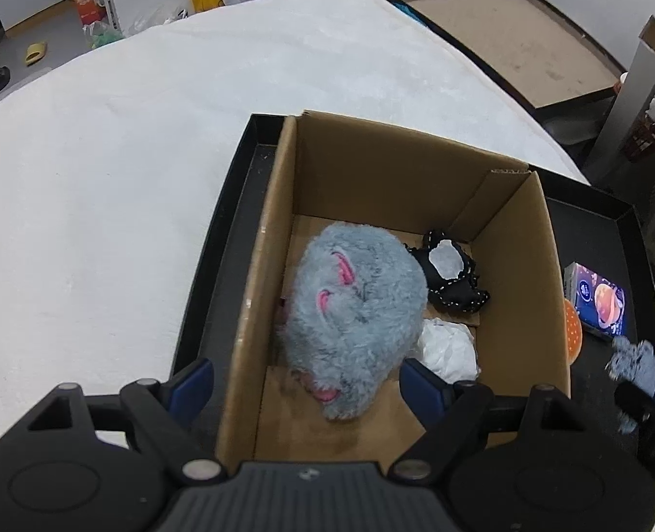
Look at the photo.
Operator: Is a black trimmed cloth in the frame? Format: JSON
Robot: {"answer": true}
Operator: Distance of the surface at (x=203, y=176) from the lens in millimeters? Format: JSON
Robot: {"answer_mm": 289}
Operator: How far would I have to move to get from the grey plush toy at (x=353, y=313) to the surface at (x=483, y=289) in a straight line in millimeters? Format: JSON
Robot: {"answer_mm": 115}
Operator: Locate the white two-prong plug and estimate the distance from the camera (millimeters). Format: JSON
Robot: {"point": null, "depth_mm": null}
Operator: Depth to the surface at (x=27, y=253), please. Give it in millimeters. Format: JSON
Robot: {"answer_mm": 240}
Operator: How far does the white crumpled wad at (x=447, y=350) sit from the surface at (x=68, y=100) in millimeters? Format: JSON
Robot: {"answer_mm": 496}
